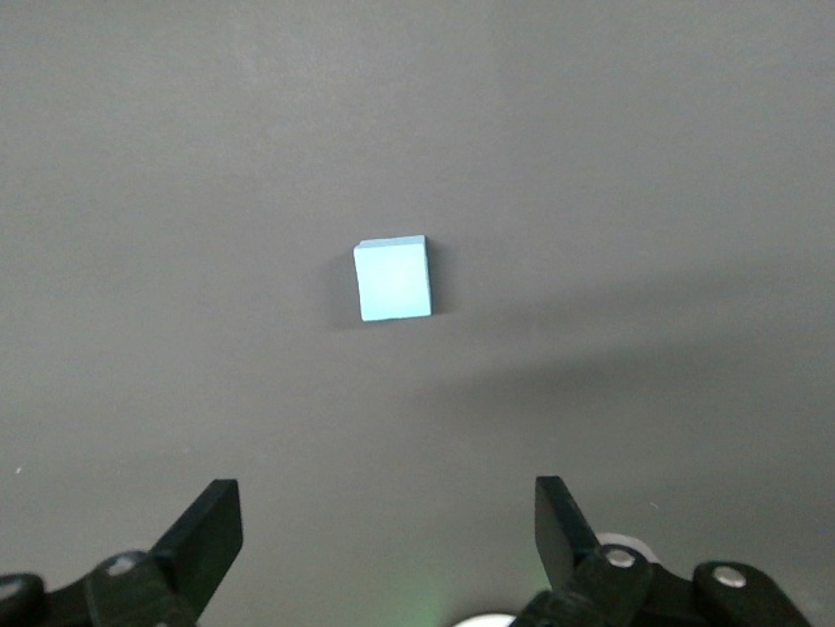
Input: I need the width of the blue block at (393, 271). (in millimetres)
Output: 58mm.
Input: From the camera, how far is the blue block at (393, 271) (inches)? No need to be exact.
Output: 17in.
